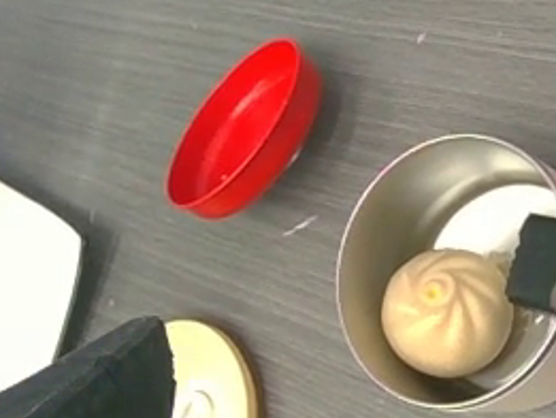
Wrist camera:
Need depth of the spot at pixel (205,190) from the camera. -> The spot at pixel (205,190) is at a depth of 0.557 meters.
Tell me by how much the spot at pixel (1,372) is farther from the camera than the spot at pixel (520,344). -> Measured from the camera, the spot at pixel (1,372) sits behind the spot at pixel (520,344) by 0.257 meters.
Need depth of the spot at pixel (194,131) from the camera. -> Along the camera's viewing axis, the spot at pixel (194,131) is 0.568 meters out.
distance from camera to the spot at pixel (456,141)? -> The camera is separated from the spot at pixel (456,141) by 0.396 meters.
How distant is the spot at pixel (194,131) from the spot at pixel (346,310)? -> The spot at pixel (346,310) and the spot at pixel (194,131) sit about 0.198 meters from each other.
Quick one: depth of the spot at pixel (346,310)? -> The camera depth at the spot at pixel (346,310) is 0.411 meters.
